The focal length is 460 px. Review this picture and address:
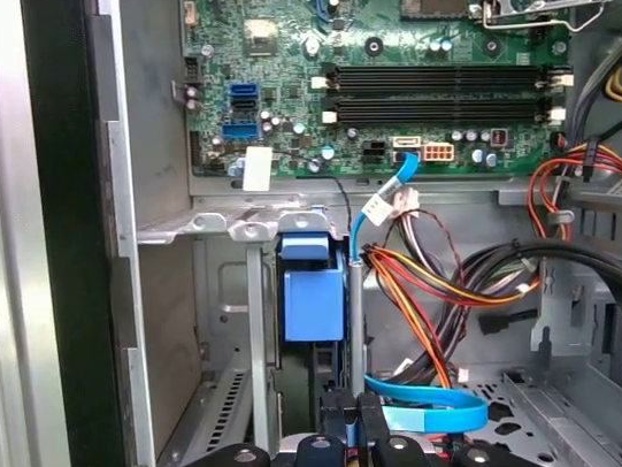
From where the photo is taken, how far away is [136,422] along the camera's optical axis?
0.16 metres

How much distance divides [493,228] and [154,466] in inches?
10.07

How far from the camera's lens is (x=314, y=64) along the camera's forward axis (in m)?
0.29

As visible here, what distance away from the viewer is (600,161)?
0.26 metres

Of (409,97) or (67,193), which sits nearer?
(67,193)

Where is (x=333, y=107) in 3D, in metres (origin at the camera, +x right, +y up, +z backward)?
(0.014, 0.077, -0.278)

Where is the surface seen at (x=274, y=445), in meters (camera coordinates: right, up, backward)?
(-0.015, -0.085, -0.182)

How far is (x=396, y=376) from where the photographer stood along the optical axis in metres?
0.26

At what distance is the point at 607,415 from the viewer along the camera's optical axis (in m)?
0.26

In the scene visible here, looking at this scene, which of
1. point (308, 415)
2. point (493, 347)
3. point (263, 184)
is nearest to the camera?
point (308, 415)

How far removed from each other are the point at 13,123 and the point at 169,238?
228 millimetres

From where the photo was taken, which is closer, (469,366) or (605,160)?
(605,160)

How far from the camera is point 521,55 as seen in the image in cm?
29.0

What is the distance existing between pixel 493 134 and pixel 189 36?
0.672 ft

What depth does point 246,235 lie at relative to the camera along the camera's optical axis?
0.534 ft

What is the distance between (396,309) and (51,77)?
0.840 ft

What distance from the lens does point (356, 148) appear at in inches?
11.72
